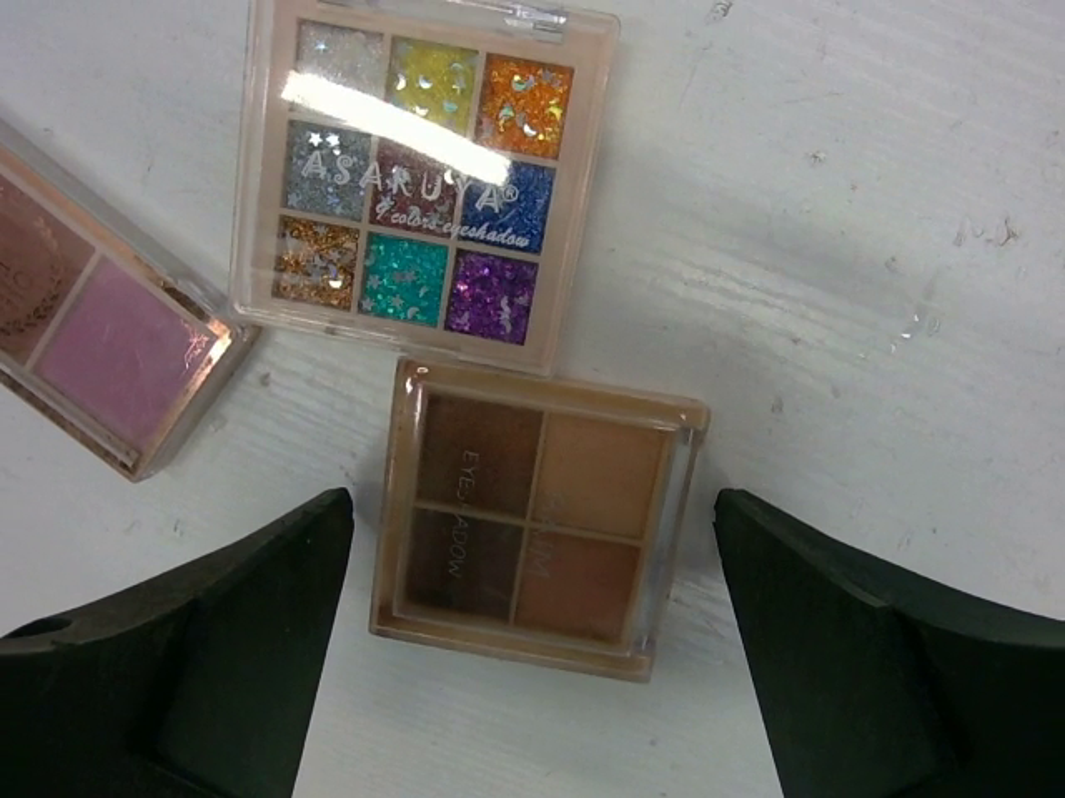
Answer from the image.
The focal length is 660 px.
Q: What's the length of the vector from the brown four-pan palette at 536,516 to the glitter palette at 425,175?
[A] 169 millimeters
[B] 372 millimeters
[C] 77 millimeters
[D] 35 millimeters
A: [C] 77 millimeters
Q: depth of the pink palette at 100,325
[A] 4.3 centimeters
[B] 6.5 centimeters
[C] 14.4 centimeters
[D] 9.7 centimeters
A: [C] 14.4 centimeters
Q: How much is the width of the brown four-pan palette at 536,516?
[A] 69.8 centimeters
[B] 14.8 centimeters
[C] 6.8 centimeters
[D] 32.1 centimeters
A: [C] 6.8 centimeters
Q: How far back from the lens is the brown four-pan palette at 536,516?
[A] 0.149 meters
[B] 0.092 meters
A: [A] 0.149 meters
